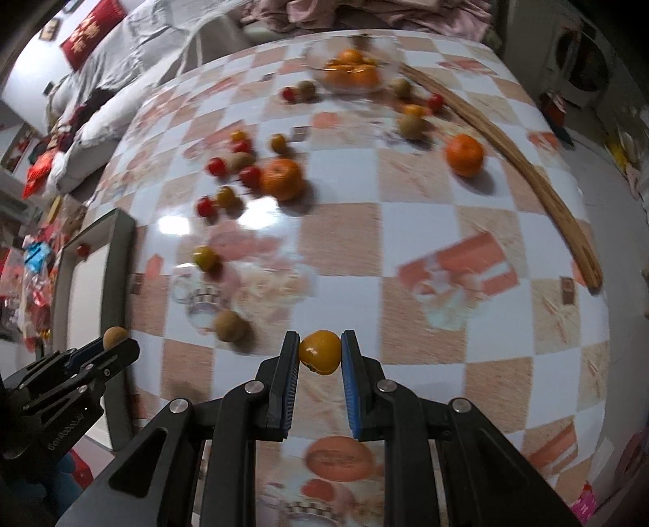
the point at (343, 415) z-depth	15.7 centimeters.
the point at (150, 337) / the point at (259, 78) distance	39.1 centimeters.
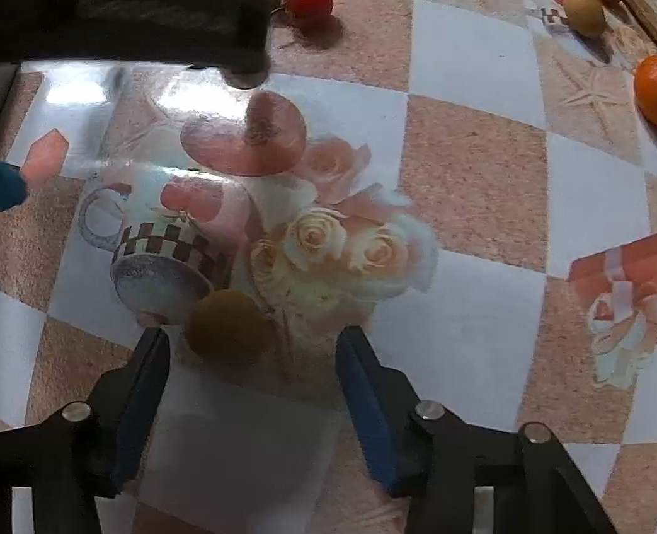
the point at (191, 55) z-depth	6.3 centimeters.
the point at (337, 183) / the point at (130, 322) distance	9.5 centimeters.
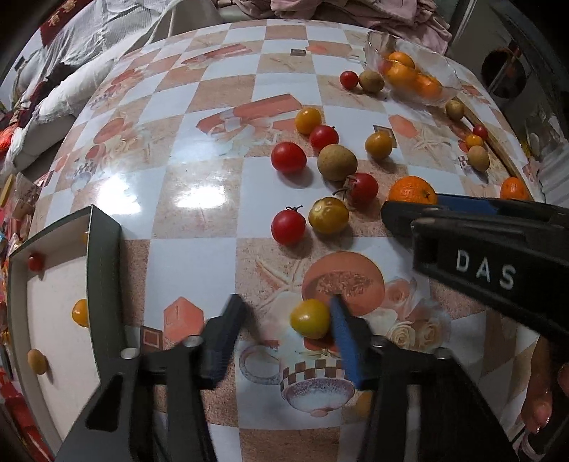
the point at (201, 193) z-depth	14.5 centimeters.
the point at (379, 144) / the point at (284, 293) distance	12.4 centimeters.
